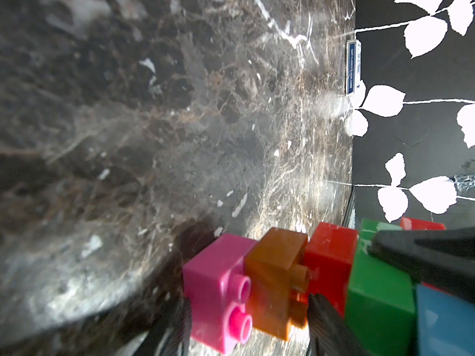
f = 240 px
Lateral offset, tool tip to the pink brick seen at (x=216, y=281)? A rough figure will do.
left by 1 cm
